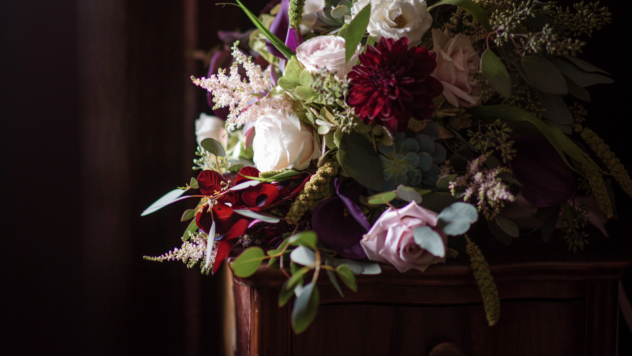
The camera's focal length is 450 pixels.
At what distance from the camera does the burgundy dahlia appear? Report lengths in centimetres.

37.8

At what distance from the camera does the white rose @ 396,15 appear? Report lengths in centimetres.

43.0

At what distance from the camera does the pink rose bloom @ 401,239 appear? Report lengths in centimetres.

37.6

